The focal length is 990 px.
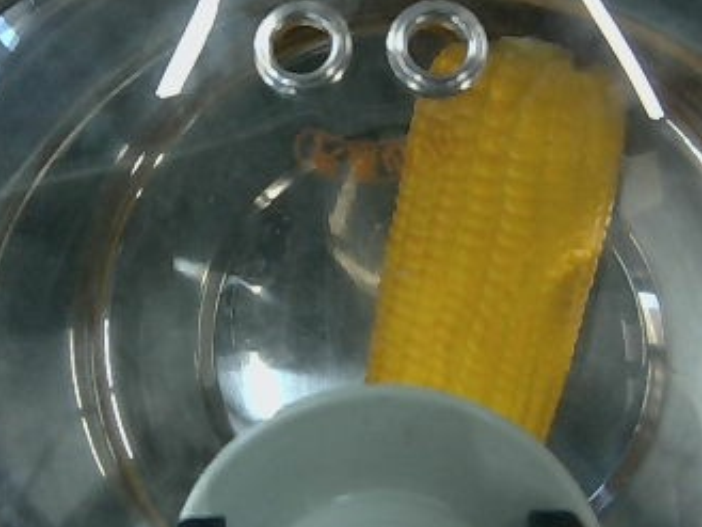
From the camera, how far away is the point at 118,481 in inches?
10.72

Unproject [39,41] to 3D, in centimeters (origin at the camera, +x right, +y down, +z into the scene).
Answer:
(-6.4, -4.5, 19.6)

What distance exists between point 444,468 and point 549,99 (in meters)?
0.100

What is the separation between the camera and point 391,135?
10.44 inches

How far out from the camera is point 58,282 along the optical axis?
23.9 cm

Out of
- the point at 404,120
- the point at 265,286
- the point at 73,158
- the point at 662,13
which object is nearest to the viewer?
the point at 662,13

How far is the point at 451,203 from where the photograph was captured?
232mm

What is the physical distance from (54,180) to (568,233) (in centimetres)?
11.9

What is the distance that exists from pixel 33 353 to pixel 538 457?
0.435 feet

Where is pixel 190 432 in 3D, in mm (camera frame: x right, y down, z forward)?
(-47, 49, 292)

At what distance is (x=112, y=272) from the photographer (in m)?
0.258

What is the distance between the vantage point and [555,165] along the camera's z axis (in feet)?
0.753

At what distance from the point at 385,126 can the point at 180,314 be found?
0.080 meters

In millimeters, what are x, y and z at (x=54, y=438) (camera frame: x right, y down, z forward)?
(-75, 44, 250)

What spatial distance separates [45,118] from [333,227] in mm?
100

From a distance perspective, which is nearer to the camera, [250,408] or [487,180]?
[487,180]

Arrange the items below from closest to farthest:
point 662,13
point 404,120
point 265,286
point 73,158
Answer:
point 662,13, point 73,158, point 404,120, point 265,286

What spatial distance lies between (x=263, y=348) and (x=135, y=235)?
0.192 ft

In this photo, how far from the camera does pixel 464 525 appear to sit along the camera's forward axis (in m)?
0.155

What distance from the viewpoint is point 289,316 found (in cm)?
29.4

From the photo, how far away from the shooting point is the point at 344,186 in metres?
0.279

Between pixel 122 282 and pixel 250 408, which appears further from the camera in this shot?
pixel 250 408

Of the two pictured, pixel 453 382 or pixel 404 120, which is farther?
pixel 404 120
